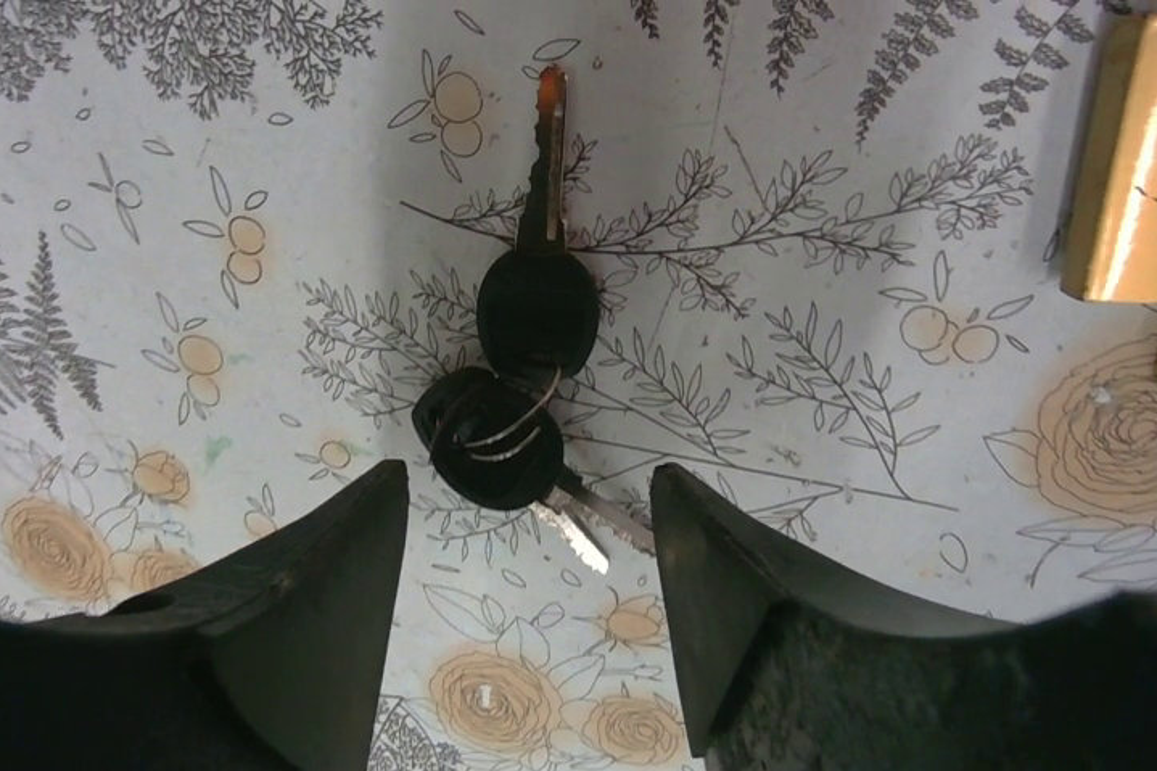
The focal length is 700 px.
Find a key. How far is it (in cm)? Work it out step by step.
Position in the image: (538, 290)
Edge pixels: (538, 89), (538, 387)
Apparent size = 387 - 89 = 298 px
True size ~ 6.1 cm
Depth = focal length * true size / apparent size = 700 * 6.1 / 298 = 14.3 cm
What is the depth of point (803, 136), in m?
0.131
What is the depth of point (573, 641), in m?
0.189
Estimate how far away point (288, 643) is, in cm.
8.2
